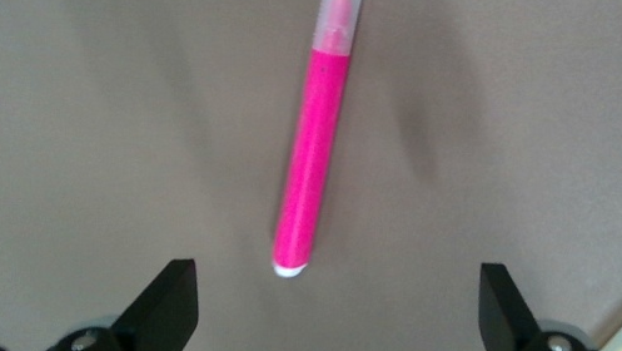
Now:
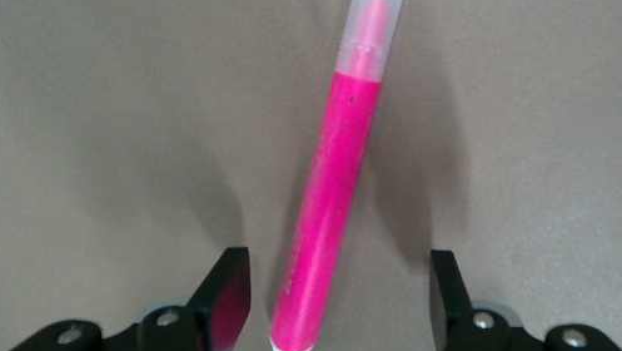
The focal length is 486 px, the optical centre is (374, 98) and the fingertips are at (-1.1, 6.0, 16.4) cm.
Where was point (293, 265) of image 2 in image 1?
[286, 200]
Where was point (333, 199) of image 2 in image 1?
[314, 150]
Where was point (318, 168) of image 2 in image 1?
[301, 124]
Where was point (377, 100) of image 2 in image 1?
[346, 70]
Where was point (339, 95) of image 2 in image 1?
[315, 67]
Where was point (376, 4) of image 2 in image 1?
out of view
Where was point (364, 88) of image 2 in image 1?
[334, 61]
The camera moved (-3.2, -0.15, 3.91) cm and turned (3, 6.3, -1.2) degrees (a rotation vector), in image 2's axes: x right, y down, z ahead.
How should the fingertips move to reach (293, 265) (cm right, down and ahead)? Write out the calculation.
In image 1: (286, 200)
Lens distortion: small
With the camera's turn undone = (286, 200) rotated by (-3, -6.3, 1.2) degrees = (225, 228)
Parallax in x = 225 - 293 = -68 px
Pixels from centre = 225 - 374 = -149 px
Depth = (focal length * move right - pixels from centre * move ahead) / parallax = (486 * (-3.2) - (-149) * 3.91) / (-68) = (-1555.2 - (-582.59)) / (-68) = -972.61 / (-68) = 14.3 cm
Right of the camera = (x - centre x) * depth / focal length = (293 - 374) * 14.3 / 486 = -2.4 cm
Down from the camera = (y - centre y) * depth / focal length = (265 - 98) * 14.3 / 486 = 4.9 cm
Offset = (right, down, depth) - fingertips = (-2.4, 4.9, 14.3) - (-1.1, 6.0, 16.4) = (-1.3, -1.1, -2.1) cm
If I closed now, would that point be between the fingertips? maybe
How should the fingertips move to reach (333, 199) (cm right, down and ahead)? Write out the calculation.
In image 1: (314, 150)
Lens distortion: small
With the camera's turn undone = (314, 150) rotated by (-3, -6.3, 1.2) degrees = (257, 175)
Parallax in x = 257 - 333 = -76 px
Pixels from centre = 257 - 374 = -117 px
Depth = (focal length * move right - pixels from centre * move ahead) / parallax = (486 * (-3.2) - (-117) * 3.91) / (-76) = (-1555.2 - (-457.47)) / (-76) = -1097.73 / (-76) = 14.4 cm
Right of the camera = (x - centre x) * depth / focal length = (333 - 374) * 14.4 / 486 = -1.2 cm
Down from the camera = (y - centre y) * depth / focal length = (199 - 98) * 14.4 / 486 = 3.0 cm
Offset = (right, down, depth) - fingertips = (-1.2, 3.0, 14.4) - (-1.1, 6.0, 16.4) = (-0.1, -3.0, -2.0) cm
If I closed now, would that point be between the fingertips? no
